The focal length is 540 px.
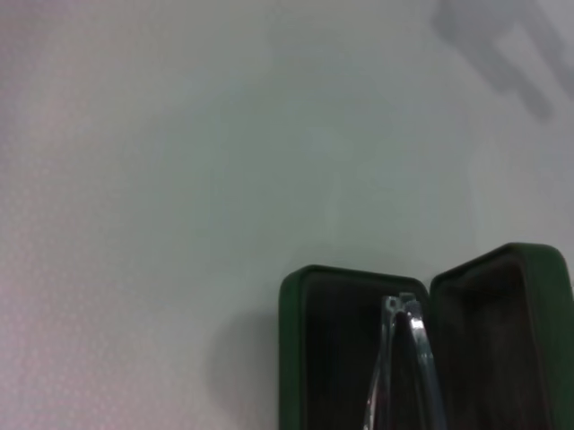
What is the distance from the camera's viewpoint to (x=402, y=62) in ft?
0.938

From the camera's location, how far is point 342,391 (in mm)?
198

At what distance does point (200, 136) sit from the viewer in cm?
22.3

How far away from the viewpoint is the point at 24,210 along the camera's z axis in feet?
0.612

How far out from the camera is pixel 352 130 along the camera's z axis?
0.258 meters

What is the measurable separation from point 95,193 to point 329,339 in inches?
3.98

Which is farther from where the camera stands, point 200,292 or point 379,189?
point 379,189

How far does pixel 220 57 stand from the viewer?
0.239 meters

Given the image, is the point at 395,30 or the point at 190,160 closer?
the point at 190,160

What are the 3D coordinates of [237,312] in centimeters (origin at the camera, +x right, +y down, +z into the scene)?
(-2.1, 3.7, 20.8)

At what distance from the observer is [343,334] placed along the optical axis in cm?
20.5

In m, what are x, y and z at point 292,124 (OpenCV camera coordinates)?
(0.000, -0.041, 0.245)

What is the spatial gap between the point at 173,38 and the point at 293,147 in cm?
6.8

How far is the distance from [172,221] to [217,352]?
0.052 m

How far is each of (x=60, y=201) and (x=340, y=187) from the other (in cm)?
11.6

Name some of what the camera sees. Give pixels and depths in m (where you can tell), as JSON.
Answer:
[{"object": "glasses", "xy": [420, 337]}, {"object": "case", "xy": [360, 349], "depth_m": 0.206}]

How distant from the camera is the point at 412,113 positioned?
0.912 ft

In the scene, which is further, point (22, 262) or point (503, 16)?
point (503, 16)
